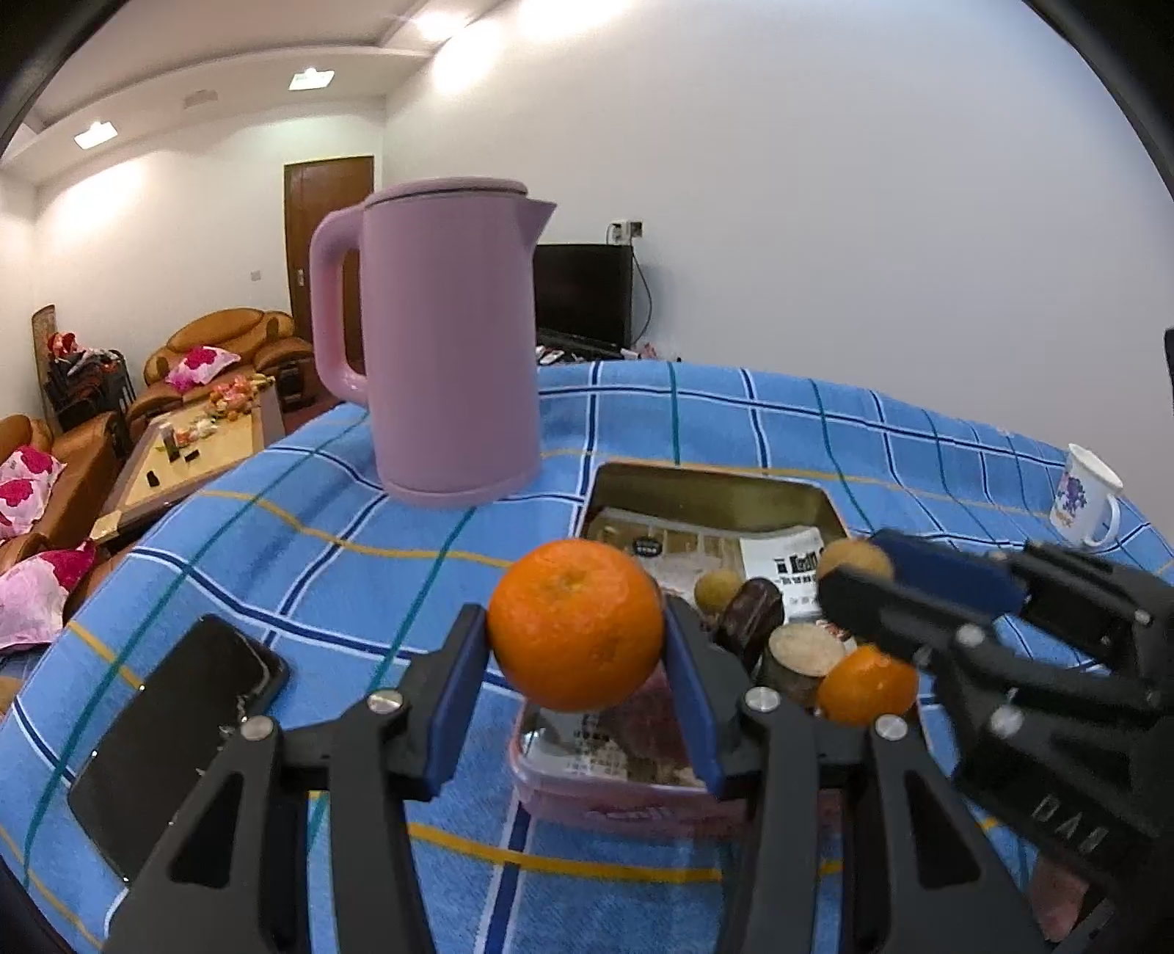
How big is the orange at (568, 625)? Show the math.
Real span ≈ 4.4 cm
Edge pixels: (488, 635), (662, 615)
Span in pixels = √((662 − 488)² + (635 − 615)²) = 175 px
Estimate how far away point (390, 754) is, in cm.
6.6
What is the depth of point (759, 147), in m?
1.113
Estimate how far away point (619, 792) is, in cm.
11.0
